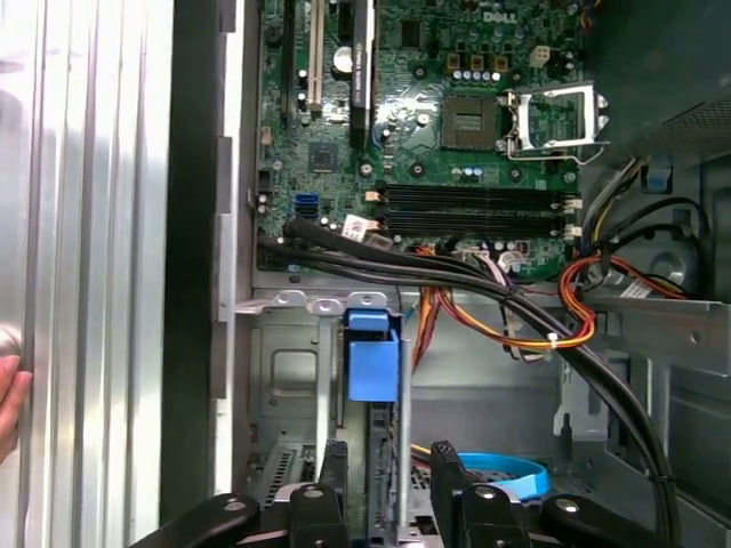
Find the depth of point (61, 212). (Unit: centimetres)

Measured from the camera, point (61, 212) is 34.6 centimetres away.

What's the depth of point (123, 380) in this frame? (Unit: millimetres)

The z-distance from the camera to point (123, 380) is 349 millimetres.

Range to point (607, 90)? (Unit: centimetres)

Looking through the camera, point (607, 90) is about 32.3 centimetres away.

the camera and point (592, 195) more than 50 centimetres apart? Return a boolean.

false

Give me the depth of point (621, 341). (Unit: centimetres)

Seen from the camera, point (621, 341) lies at a depth of 29.1 centimetres.

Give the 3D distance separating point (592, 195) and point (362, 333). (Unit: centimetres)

The estimated distance from point (362, 333) to point (592, 195) is 25.7 centimetres.

